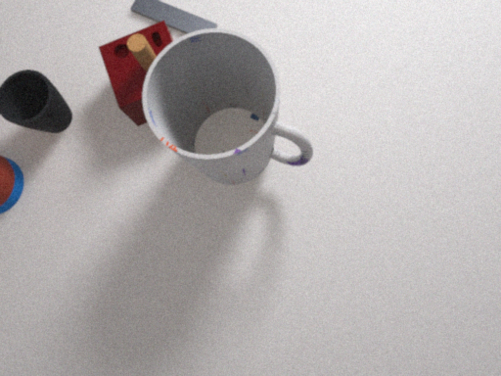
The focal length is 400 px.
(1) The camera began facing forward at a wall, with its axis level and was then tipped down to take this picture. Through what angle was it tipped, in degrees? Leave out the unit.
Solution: 78
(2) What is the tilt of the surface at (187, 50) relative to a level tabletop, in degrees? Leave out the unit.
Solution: 88
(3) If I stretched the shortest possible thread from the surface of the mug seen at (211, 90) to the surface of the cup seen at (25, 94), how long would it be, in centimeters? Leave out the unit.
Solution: 12.1
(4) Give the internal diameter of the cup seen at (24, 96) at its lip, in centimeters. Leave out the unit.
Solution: 4.8
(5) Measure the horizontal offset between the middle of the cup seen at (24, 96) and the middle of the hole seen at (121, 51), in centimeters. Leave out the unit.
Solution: 10.0
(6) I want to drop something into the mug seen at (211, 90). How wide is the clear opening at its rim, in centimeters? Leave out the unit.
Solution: 9.3
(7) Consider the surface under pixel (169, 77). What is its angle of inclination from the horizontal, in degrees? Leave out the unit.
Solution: 87
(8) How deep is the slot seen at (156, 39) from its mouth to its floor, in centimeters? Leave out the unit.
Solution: 1.2
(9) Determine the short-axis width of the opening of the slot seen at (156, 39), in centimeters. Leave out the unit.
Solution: 0.8
